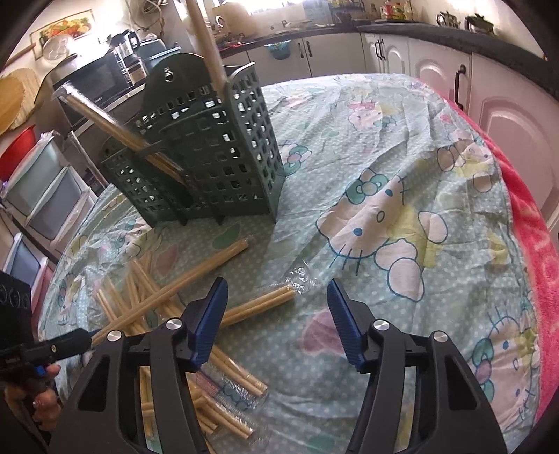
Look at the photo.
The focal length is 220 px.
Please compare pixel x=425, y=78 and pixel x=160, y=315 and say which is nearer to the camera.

pixel x=160, y=315

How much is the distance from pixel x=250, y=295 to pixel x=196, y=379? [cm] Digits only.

7.5

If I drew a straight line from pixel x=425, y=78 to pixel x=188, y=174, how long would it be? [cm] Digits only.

75.6

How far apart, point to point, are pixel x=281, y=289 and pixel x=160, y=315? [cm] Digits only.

11.0

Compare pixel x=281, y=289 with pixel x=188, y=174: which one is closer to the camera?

pixel x=281, y=289

